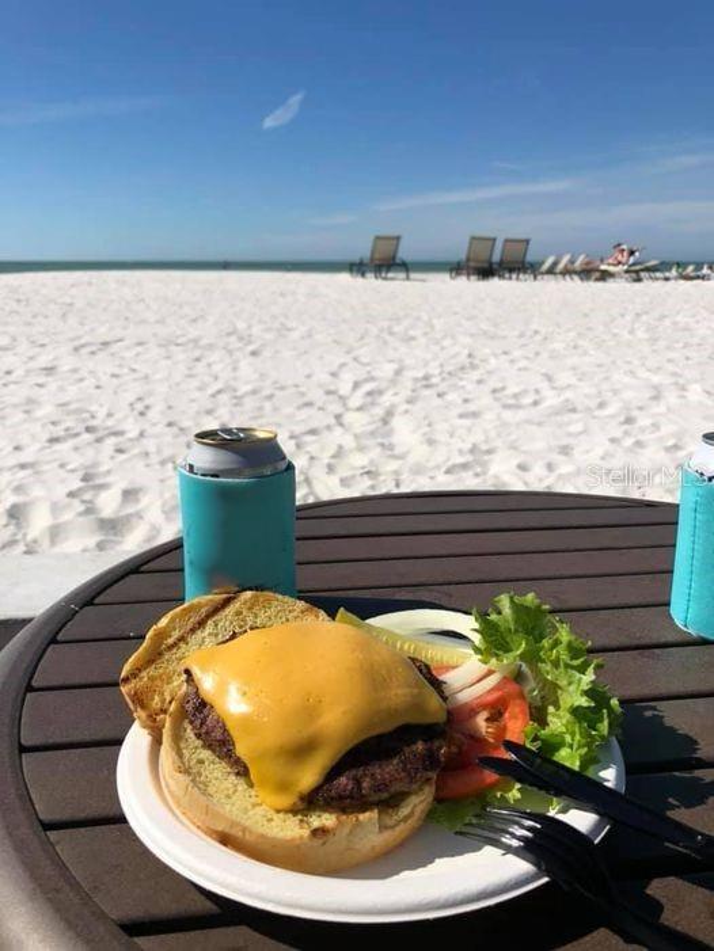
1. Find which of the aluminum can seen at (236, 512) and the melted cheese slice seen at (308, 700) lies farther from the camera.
aluminum can
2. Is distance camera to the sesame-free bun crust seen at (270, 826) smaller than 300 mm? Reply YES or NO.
NO.
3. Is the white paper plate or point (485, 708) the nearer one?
white paper plate
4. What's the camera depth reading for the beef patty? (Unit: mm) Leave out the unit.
563
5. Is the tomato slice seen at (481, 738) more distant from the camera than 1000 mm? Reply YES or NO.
NO.
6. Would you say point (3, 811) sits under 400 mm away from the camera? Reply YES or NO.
NO.
